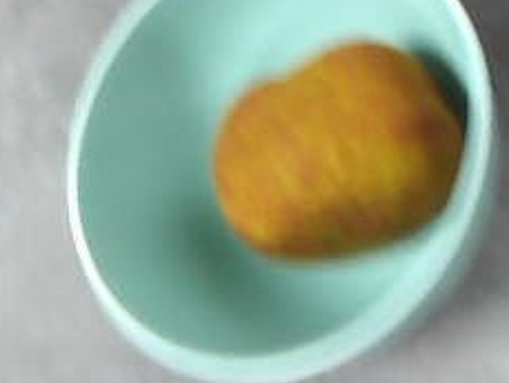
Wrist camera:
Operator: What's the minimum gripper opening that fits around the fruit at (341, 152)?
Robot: Close to 6.6 cm.
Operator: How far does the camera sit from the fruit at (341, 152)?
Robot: 25.7 cm from the camera.
